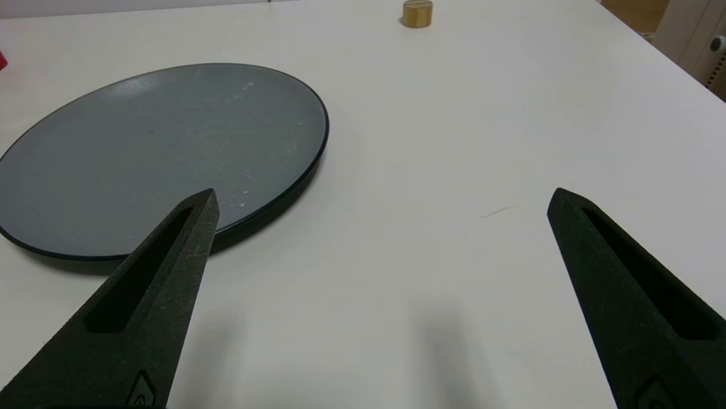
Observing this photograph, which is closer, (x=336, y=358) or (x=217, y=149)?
(x=336, y=358)

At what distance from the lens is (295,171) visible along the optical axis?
0.893ft

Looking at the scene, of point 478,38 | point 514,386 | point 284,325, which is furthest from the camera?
point 478,38

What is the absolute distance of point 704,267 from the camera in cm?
22.3

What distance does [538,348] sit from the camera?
19.3cm

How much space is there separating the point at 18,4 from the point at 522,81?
0.639 meters

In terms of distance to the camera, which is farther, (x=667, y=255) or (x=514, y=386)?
(x=667, y=255)

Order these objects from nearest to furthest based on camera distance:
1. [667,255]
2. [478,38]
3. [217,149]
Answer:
[667,255] < [217,149] < [478,38]

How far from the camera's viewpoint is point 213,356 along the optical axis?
0.629 feet

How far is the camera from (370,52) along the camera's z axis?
0.441m

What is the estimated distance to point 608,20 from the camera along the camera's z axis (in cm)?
48.7

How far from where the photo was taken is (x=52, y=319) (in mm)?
210

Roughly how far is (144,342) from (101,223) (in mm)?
212

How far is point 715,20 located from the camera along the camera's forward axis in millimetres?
1070

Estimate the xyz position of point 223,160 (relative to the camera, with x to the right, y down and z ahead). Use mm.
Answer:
(-98, -30, 300)

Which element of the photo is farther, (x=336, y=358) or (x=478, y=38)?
(x=478, y=38)

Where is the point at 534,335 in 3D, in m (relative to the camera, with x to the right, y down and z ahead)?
(0.078, 0.060, 0.198)

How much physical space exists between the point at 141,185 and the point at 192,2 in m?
0.390

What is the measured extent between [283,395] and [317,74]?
0.305m

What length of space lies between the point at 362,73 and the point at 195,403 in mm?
314

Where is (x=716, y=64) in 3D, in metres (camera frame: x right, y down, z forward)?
(0.837, -0.330, 1.072)

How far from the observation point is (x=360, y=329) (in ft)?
0.661

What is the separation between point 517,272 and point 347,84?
236 millimetres
